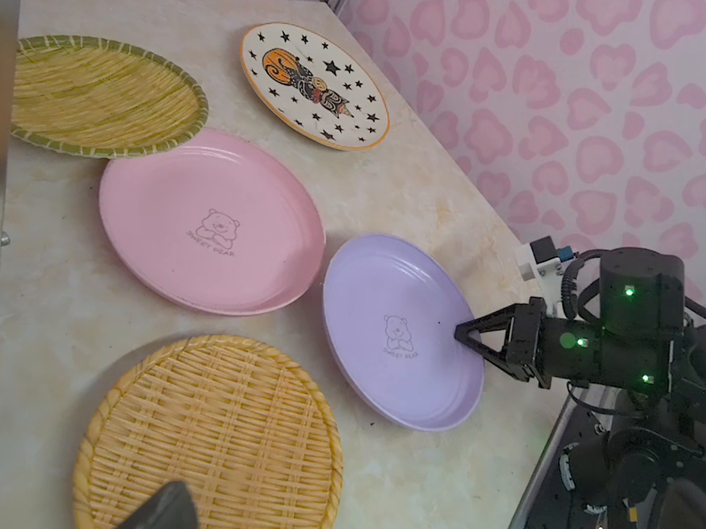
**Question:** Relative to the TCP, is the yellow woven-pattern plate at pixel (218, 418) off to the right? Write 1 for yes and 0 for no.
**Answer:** 0

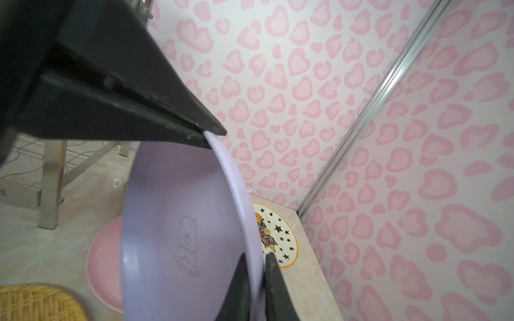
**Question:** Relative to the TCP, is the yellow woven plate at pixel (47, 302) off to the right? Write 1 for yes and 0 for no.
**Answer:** 0

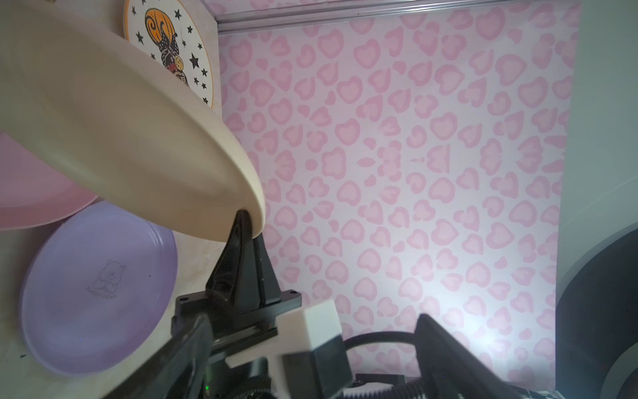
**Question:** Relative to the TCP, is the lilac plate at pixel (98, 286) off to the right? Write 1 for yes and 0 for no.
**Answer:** 0

